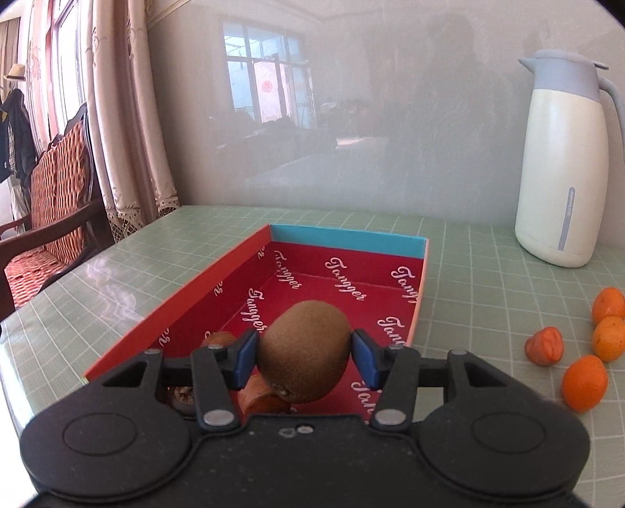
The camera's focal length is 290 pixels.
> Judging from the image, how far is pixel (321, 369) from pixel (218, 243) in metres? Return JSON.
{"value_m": 0.348}
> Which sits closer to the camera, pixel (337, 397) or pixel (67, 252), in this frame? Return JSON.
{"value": "pixel (337, 397)"}
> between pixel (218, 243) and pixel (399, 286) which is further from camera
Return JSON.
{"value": "pixel (218, 243)"}
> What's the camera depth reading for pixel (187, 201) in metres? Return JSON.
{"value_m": 0.702}
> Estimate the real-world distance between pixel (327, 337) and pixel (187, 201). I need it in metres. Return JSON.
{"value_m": 0.693}
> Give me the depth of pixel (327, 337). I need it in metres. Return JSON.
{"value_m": 0.118}
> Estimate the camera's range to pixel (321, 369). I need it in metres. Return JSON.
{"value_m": 0.112}
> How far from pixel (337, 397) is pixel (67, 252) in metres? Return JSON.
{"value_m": 1.173}
